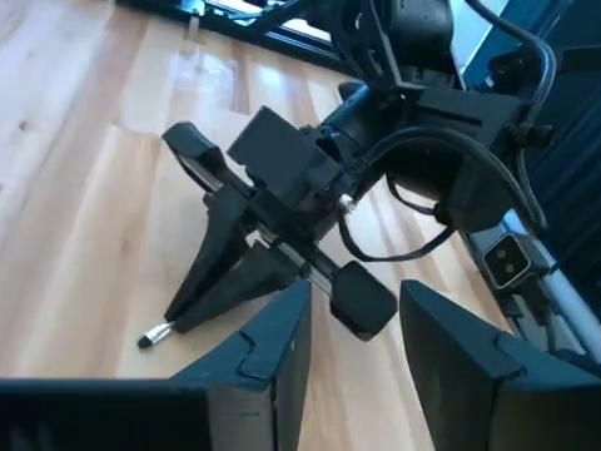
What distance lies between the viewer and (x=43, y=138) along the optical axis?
1.071 ft

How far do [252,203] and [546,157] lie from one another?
2.449 meters

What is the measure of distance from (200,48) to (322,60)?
0.196m

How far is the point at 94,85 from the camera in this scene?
0.399 m

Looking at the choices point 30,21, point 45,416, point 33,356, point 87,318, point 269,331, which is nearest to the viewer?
point 45,416

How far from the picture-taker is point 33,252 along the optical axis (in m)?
0.256

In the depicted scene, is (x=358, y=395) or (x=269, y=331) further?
(x=358, y=395)

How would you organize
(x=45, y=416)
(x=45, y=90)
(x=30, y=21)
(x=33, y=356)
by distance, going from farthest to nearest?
1. (x=30, y=21)
2. (x=45, y=90)
3. (x=33, y=356)
4. (x=45, y=416)

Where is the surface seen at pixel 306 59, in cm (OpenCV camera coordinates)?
(1.0, -26.0, 63.6)

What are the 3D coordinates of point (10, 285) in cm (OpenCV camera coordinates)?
(-16.4, 3.4, 23.7)

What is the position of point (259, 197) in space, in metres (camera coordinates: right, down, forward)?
(-0.022, -0.015, 0.224)

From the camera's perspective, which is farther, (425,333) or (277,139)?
(277,139)

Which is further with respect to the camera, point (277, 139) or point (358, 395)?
point (358, 395)

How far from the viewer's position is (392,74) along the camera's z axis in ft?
0.725

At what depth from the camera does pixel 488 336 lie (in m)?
0.071

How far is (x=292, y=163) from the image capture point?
22.0cm

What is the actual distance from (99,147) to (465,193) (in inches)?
11.38

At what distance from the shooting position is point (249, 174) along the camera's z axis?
22.8 cm

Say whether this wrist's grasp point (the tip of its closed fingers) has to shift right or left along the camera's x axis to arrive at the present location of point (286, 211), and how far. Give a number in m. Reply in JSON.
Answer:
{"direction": "left", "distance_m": 0.024}

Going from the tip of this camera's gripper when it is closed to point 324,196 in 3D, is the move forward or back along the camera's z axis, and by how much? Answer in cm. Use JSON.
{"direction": "forward", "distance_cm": 10.9}

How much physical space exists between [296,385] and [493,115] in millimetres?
176

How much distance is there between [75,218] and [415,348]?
0.869 feet

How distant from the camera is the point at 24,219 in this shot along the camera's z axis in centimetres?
26.9

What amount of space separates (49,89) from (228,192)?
0.834ft

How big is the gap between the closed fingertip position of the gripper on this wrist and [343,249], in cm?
24.8

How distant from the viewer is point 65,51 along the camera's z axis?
42.3cm

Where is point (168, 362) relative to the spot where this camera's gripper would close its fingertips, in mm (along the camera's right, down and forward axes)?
(-92, 59, 127)
